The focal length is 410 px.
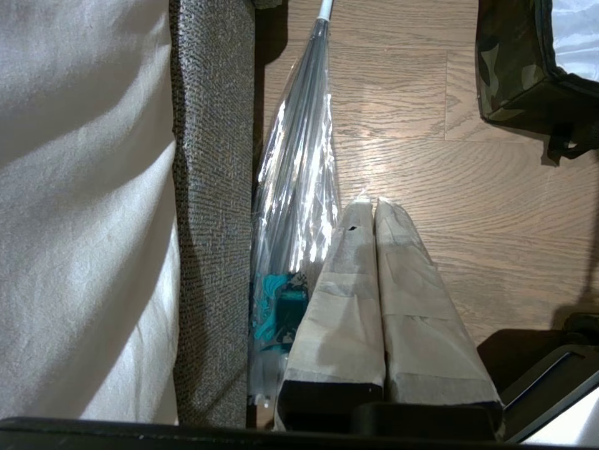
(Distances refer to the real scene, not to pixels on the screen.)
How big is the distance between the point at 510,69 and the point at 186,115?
40.3 cm

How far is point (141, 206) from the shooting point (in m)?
0.228

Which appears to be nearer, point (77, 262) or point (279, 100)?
point (77, 262)

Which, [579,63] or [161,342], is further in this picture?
[579,63]

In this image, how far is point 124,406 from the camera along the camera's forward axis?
21.5 cm

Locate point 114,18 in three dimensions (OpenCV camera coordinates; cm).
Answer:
(-8.9, -9.9, 20.4)

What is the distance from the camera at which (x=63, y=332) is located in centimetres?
17.3

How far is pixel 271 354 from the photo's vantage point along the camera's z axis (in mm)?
521

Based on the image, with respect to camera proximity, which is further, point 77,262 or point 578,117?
point 578,117

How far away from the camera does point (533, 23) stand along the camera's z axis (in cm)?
42.8

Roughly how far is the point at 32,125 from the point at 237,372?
340mm

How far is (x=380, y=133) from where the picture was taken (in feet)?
1.944

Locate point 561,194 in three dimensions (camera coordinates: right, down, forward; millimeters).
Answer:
(381, -44, 562)

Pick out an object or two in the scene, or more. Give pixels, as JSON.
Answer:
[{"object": "clear plastic bag", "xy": [299, 175]}]

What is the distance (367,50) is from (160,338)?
19.95 inches

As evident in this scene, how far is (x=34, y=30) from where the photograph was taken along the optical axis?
0.505 feet

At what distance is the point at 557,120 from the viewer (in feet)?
1.666

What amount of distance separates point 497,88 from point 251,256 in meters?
0.390
